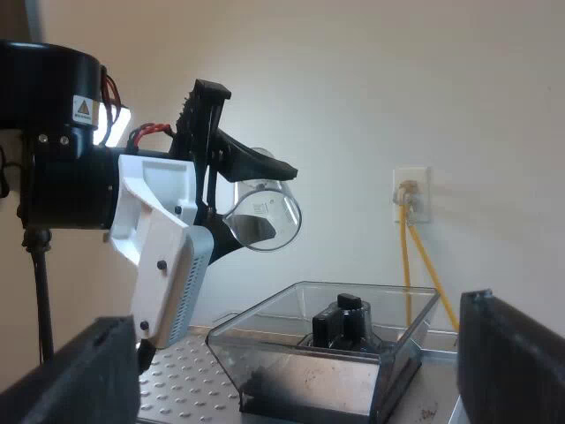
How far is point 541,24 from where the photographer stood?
1.061 m

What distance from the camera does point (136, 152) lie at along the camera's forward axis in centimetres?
36.7

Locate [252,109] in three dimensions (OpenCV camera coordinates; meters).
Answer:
(-0.091, -0.270, 1.303)

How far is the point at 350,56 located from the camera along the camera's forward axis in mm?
1200

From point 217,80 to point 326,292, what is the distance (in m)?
0.975

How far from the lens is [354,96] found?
1.205m

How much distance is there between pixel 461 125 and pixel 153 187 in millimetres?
912

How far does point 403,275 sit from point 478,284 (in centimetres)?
15.2

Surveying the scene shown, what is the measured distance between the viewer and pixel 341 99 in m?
1.217

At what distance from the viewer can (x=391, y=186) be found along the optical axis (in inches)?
46.93

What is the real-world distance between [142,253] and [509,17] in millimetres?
1003

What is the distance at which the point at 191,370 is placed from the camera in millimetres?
428

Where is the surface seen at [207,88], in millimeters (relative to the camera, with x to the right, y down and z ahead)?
(-57, -92, 372)

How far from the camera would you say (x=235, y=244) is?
413 mm

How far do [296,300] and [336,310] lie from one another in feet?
0.196

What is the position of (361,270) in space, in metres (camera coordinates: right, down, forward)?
(0.161, 0.111, 1.218)

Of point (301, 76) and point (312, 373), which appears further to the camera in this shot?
point (301, 76)

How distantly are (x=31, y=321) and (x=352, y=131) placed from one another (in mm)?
1140

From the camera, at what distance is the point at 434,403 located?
1.205 feet

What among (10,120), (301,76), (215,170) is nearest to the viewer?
(10,120)

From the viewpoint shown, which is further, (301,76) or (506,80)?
(301,76)

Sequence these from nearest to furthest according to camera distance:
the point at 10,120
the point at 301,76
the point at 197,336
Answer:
the point at 10,120 < the point at 197,336 < the point at 301,76

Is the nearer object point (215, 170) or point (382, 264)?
point (215, 170)
